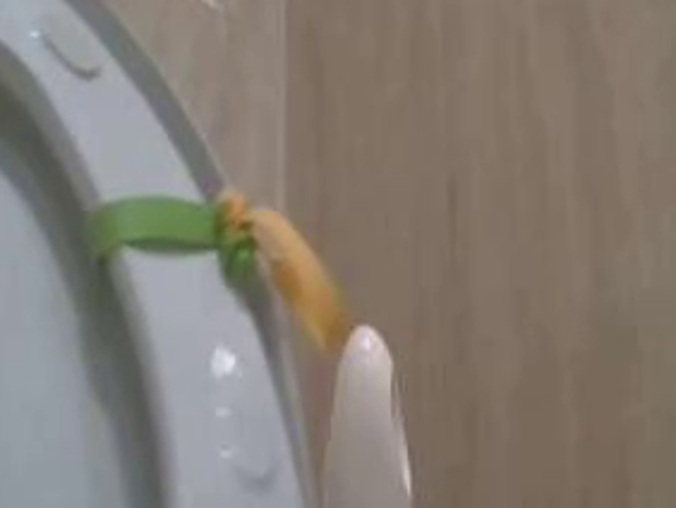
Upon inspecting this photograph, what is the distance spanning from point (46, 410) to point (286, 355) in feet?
0.460

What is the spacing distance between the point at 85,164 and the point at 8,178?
1.88 inches

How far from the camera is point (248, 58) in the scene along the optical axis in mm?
1027

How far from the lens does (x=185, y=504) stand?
0.386m

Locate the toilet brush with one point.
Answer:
(363, 437)

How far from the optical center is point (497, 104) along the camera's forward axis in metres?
0.811

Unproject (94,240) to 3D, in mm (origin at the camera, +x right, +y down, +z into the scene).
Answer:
(-140, -5, 442)

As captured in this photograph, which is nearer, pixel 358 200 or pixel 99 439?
pixel 99 439

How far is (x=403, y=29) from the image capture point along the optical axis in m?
0.937

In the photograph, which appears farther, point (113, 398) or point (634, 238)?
point (634, 238)

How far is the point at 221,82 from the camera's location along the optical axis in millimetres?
990

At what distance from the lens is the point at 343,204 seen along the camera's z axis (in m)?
0.947

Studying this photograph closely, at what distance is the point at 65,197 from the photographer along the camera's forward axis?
455 mm

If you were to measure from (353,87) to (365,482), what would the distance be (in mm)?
829

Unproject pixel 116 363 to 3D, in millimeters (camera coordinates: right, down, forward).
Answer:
(-125, 46, 430)

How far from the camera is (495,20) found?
0.839m

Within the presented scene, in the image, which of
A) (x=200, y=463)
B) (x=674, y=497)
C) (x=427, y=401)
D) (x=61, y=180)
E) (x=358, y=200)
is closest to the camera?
(x=200, y=463)

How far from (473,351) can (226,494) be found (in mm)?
410
